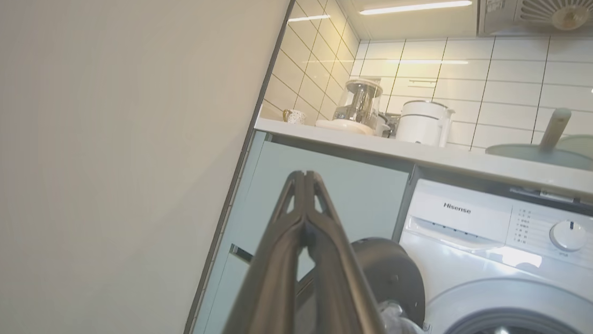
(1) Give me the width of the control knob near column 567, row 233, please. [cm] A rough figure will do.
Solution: 6
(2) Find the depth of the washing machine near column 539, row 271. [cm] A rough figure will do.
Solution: 47
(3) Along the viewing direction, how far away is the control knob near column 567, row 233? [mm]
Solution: 467
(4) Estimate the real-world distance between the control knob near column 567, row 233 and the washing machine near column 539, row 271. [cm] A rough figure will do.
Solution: 9
